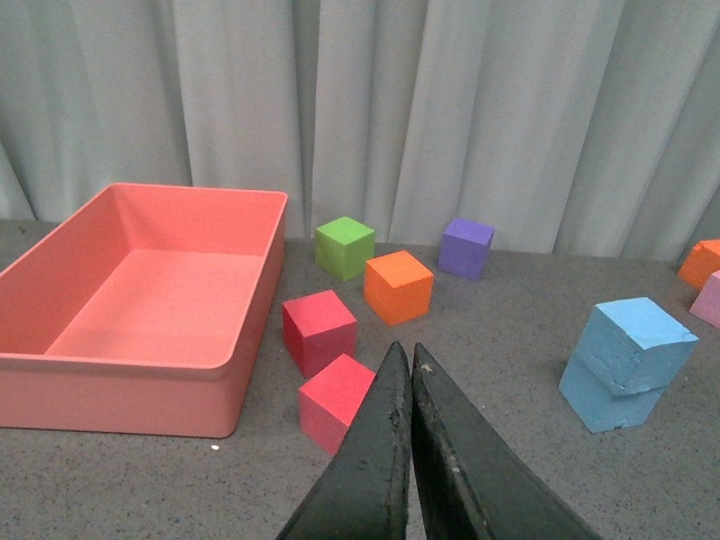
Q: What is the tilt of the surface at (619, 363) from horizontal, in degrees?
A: 89°
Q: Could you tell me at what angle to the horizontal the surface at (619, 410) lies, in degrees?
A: 88°
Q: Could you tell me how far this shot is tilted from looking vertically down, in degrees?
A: 57°
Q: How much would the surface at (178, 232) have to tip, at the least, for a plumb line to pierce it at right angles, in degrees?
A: 90°
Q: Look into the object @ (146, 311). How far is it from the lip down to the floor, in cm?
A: 10 cm
